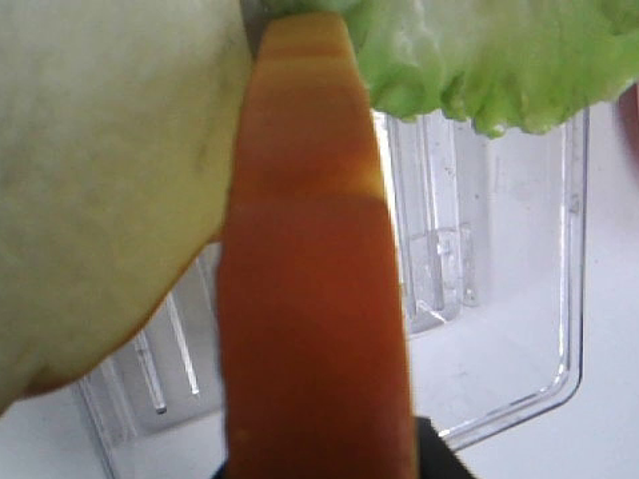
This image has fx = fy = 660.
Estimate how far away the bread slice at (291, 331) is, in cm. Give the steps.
True size ≈ 1.8 cm
Opposite edges: (219, 336), (403, 324)
Size in pixels = √((403 − 219)² + (336 − 324)²) = 184 px
Distance = focal length × true size / size in pixels = 660 × 1.8 / 184 = 6.5 cm
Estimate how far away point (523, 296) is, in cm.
24.6
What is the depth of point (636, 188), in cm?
25.2
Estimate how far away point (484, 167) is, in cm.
21.7
